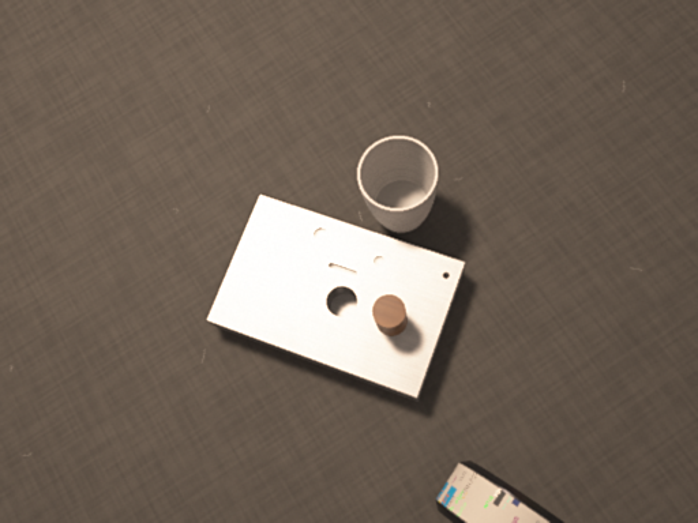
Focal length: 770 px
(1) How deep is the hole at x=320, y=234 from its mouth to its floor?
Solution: 0.3 cm
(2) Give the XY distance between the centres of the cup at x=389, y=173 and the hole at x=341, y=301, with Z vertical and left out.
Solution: 8.4 cm
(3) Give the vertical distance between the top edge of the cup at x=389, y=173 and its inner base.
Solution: 6.0 cm
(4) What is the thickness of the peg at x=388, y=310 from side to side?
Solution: 2.1 cm
